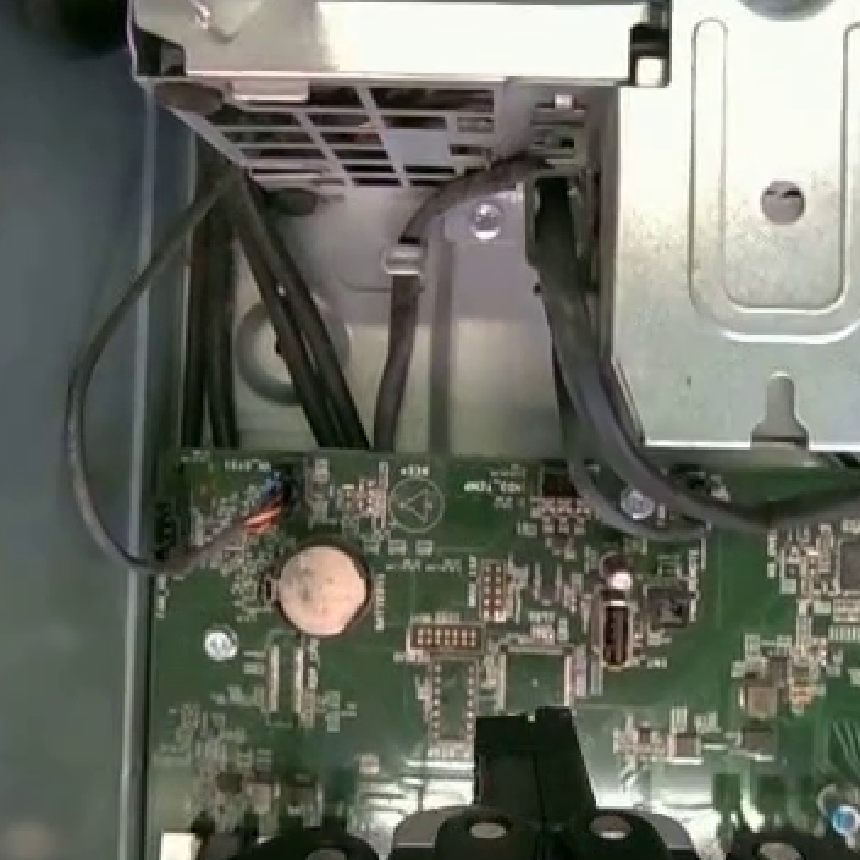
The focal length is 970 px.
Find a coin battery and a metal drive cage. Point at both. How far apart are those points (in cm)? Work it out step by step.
Coin battery: pixel (323, 592), depth ≈ 21.6 cm
Metal drive cage: pixel (770, 174), depth ≈ 14.0 cm
Gap across the image ≈ 11.0 cm
Depth gap = 21.6 − 14.0 = 7.6 cm
Straight-line distance = √(gap across the image² + depth gap²) = √(11.0² + 7.6²) = 13.4 cm
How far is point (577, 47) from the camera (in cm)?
14.3
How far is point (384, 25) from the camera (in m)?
0.144
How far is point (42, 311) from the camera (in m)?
0.170
